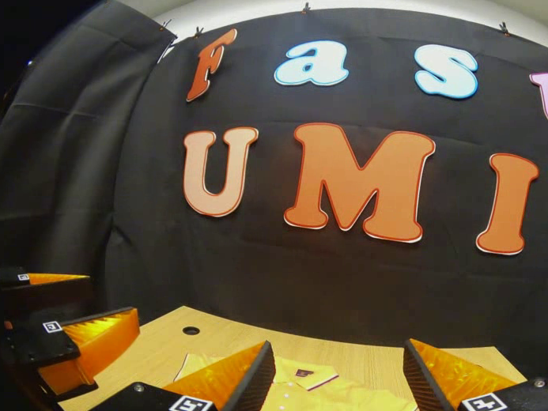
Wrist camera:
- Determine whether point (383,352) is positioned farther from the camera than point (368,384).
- Yes
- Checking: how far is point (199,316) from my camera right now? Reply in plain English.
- The camera sees point (199,316) at a depth of 74.8 cm.
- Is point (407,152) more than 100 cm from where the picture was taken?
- No
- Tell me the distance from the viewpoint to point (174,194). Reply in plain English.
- From where the picture was taken, point (174,194) is about 83.6 cm away.
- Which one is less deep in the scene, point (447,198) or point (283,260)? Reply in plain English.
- Of point (447,198) and point (283,260), nearest the camera position is point (447,198).
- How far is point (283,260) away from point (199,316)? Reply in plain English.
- The segment joining point (283,260) and point (199,316) has a length of 37.5 cm.
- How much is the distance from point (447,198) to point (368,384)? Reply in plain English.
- A string stretched from point (447,198) to point (368,384) would measure 55.0 cm.
